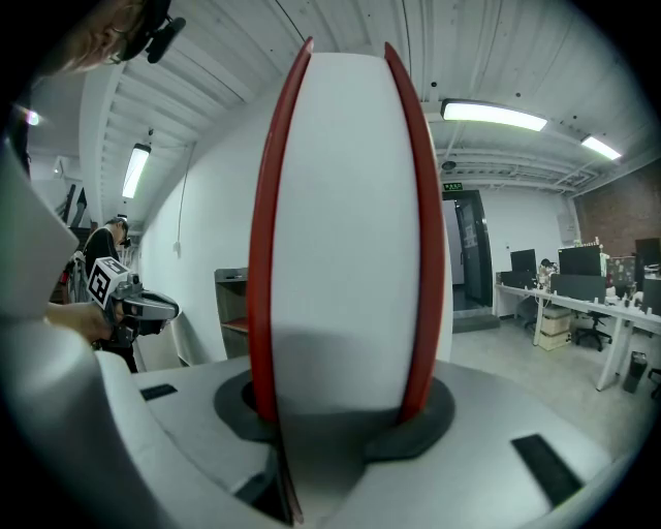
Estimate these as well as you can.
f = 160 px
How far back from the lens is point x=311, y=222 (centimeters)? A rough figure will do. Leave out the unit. 6
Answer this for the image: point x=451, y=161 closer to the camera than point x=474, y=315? yep
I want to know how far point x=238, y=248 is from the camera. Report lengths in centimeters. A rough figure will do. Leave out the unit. 82
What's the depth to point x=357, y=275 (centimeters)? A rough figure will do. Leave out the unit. 6
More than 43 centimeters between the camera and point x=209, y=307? yep
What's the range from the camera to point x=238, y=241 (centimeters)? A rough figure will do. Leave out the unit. 83
